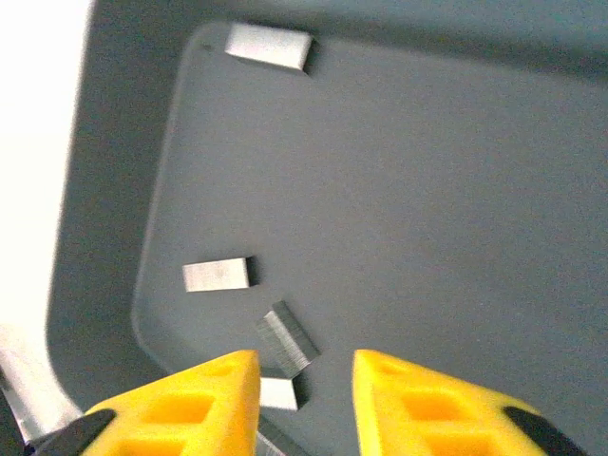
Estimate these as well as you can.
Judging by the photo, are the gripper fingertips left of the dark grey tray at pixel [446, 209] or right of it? left
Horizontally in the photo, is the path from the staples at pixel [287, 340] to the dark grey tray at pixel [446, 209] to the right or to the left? right
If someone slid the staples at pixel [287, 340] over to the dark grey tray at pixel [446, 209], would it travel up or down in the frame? up
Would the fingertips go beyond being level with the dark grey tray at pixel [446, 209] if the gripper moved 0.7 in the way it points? no
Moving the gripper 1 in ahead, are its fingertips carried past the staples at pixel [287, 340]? no
